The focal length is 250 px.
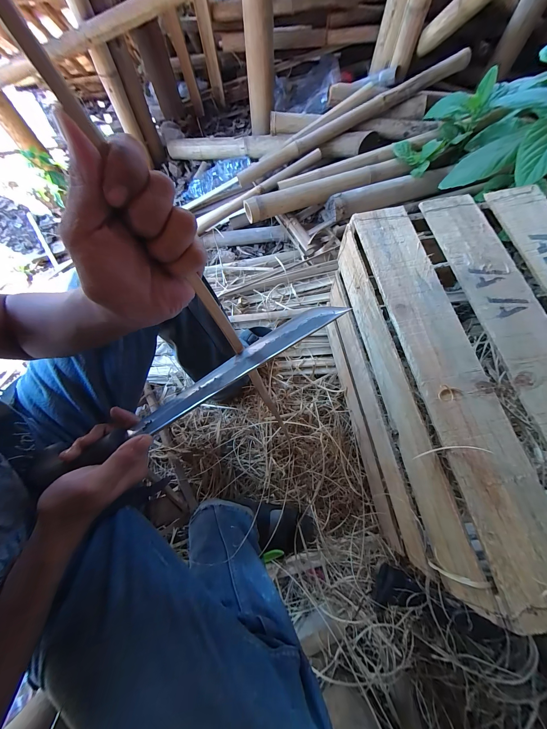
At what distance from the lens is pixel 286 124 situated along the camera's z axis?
0.924 meters

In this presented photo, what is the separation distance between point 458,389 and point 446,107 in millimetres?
1006

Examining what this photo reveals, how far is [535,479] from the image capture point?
29.7 cm

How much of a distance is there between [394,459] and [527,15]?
63.45 inches

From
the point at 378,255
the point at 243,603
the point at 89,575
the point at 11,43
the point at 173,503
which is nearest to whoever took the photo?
the point at 89,575

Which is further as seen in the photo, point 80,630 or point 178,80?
point 178,80

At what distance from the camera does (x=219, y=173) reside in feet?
3.434

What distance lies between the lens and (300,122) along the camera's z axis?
906 millimetres

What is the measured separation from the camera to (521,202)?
44.3 centimetres

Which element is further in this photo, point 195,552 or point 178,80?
point 178,80

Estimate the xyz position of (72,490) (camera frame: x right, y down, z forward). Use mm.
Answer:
(-174, 109, 219)

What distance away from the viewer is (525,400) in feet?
1.083

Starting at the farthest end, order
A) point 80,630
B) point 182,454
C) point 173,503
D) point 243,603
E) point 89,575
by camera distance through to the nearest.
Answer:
point 182,454, point 173,503, point 243,603, point 89,575, point 80,630

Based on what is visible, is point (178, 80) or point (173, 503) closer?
point (173, 503)

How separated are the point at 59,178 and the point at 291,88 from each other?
3.436ft

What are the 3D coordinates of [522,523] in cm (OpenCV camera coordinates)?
(27.6, 17.7, 28.1)

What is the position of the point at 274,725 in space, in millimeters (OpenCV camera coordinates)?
(1, 325, 227)

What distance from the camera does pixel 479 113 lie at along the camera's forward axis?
0.770m

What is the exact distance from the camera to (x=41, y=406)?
36.4 centimetres

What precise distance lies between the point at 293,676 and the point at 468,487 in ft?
0.906

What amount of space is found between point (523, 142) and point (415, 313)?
61.4 cm

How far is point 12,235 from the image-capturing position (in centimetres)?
104.1

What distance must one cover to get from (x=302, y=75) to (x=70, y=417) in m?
1.611
